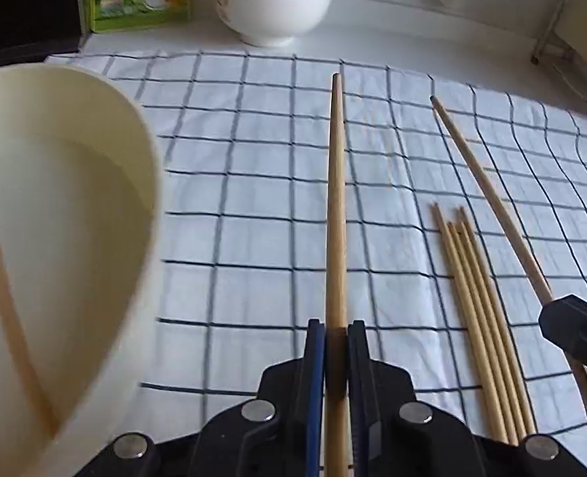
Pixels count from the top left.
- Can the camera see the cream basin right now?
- Yes
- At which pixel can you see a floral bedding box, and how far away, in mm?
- Can't see any floral bedding box
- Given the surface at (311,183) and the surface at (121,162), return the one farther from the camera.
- The surface at (311,183)
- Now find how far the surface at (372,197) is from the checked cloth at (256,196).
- 84 mm
